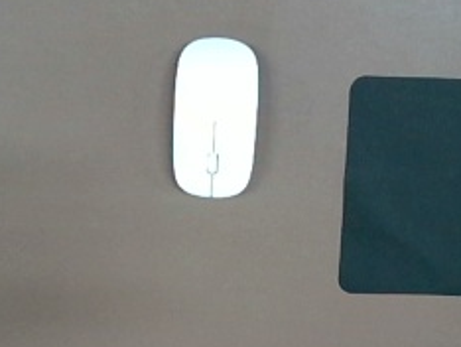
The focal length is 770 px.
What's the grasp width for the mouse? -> Just about 59 mm.
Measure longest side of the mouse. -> Probably 113 mm.
